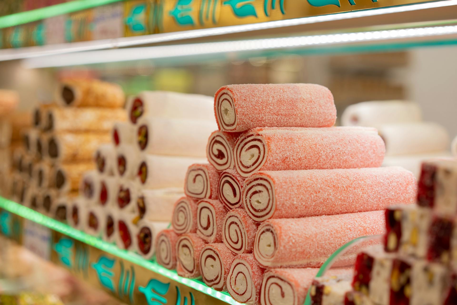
What depth does the camera see the tan rolled pastry at x=83, y=119 at?

approx. 1060 mm

In this picture, how far from the camera is the turkish delight roll at x=325, y=191?

approx. 631 mm

How much distance separates the camera from the white sugar-coated roll at x=171, y=105?

approx. 855 mm

From where the camera sits, does the point at x=295, y=157 lie nearer than the point at x=118, y=161? (Y/N)

Y

Which one's nearer, the point at x=327, y=99 or the point at x=41, y=251?

the point at x=327, y=99

Roughly how far is the white sugar-coated roll at x=171, y=105 from the turkish delight roll at x=325, y=191 in the actual scene?

approx. 287 mm

Determine the distance from the point at x=327, y=99 to the point at x=41, y=251.

approx. 502 mm

